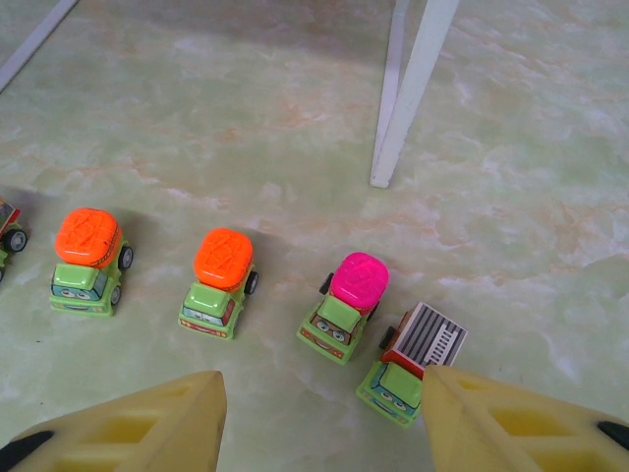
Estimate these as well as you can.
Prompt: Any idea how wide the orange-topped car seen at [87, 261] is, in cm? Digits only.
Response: 3.4

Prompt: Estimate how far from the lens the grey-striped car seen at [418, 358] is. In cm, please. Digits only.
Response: 16.9

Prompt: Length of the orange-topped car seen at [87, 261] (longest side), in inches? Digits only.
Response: 2.1

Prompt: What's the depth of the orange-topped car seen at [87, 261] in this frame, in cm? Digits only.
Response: 18.4

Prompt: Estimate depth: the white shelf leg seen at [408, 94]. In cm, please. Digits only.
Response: 18.6

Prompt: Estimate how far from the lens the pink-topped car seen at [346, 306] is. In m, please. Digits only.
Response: 0.184

